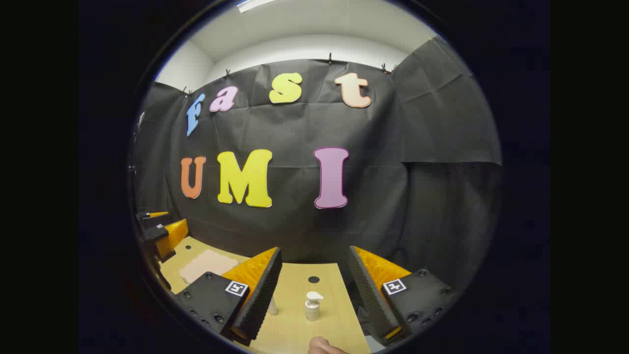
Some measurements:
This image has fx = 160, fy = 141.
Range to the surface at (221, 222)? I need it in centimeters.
83.9 centimeters

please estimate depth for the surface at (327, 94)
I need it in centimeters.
78.7 centimeters

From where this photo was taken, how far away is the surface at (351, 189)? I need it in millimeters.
809 millimeters

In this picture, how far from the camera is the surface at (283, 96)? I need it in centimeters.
80.0 centimeters

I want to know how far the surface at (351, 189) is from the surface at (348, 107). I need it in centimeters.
52.3 centimeters

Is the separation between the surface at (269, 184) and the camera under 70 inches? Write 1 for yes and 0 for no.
1

